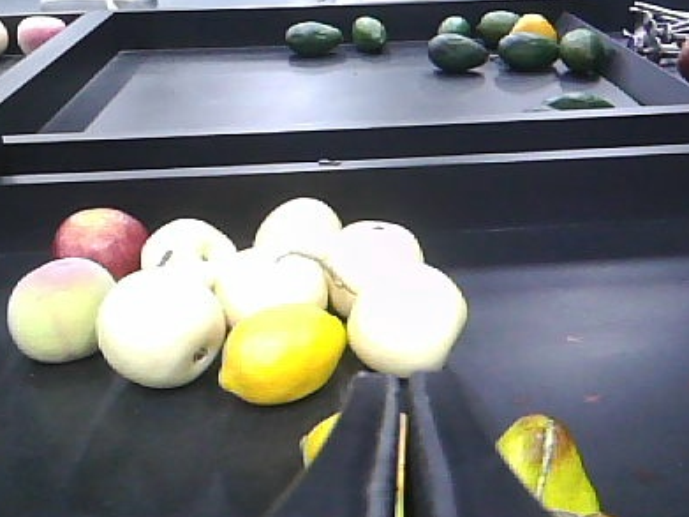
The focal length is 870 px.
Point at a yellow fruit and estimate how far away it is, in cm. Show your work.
Pixel: (284, 352)
Edge pixels: (222, 354), (340, 354)
Apparent size = 340 - 222 = 118 px
Real size ≈ 8.0 cm
Distance from the camera = focal length * real size / apparent size = 870 * 8.0 / 118 = 59.0 cm
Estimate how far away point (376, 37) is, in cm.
150.6
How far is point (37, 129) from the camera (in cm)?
113.2
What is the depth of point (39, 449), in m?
0.565
